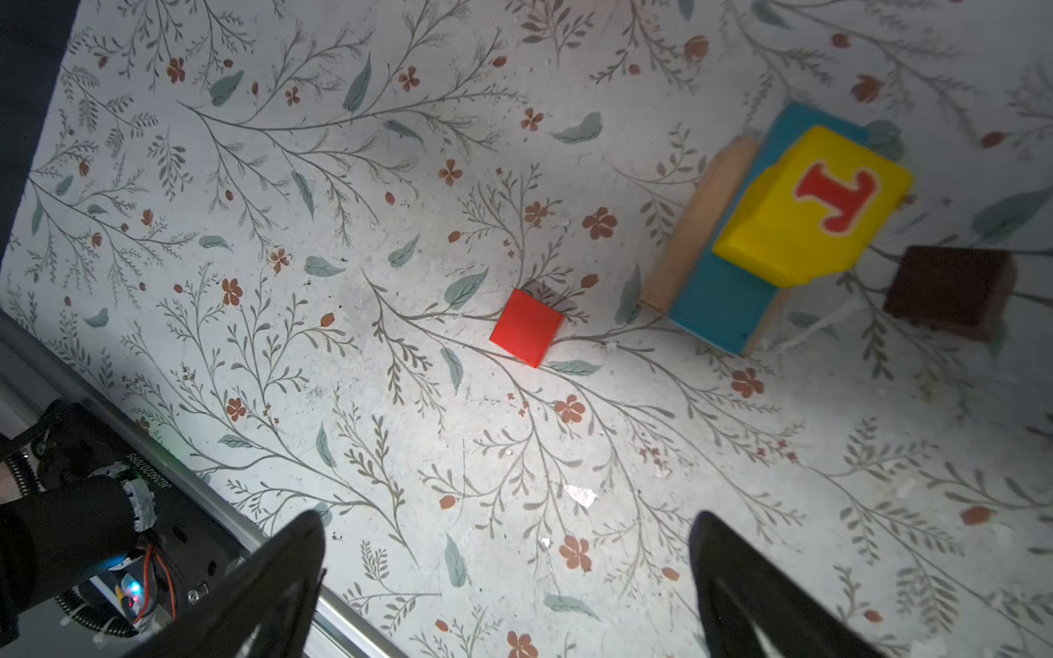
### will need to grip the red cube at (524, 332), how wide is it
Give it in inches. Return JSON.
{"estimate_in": 1.2}

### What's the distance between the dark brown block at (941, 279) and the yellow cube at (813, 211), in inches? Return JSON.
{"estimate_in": 4.4}

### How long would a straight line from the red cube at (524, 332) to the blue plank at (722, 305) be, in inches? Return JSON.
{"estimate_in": 3.6}

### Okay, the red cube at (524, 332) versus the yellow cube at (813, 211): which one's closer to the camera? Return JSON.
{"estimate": "yellow cube"}

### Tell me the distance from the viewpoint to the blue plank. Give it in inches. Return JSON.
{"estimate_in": 5.7}

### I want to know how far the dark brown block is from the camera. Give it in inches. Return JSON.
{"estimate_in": 6.1}

